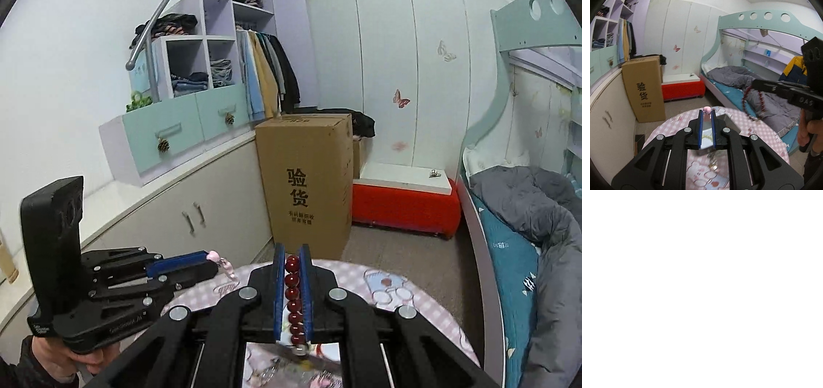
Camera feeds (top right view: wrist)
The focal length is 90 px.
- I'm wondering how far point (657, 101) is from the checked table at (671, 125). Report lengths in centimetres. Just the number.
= 81.3
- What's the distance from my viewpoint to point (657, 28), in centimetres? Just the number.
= 104.9
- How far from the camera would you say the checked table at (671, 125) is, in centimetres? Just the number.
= 31.0
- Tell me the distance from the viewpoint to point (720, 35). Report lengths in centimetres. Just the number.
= 157.1
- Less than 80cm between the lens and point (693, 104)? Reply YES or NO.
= NO.
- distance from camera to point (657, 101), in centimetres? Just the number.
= 97.6
